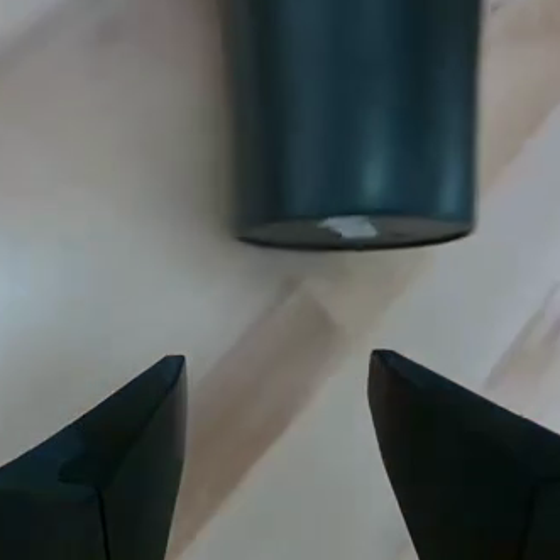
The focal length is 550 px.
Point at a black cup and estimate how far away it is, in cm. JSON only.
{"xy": [352, 41], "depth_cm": 11.2}
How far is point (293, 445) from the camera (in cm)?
16.0
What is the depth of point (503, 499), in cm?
6.3
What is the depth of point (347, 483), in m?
0.164
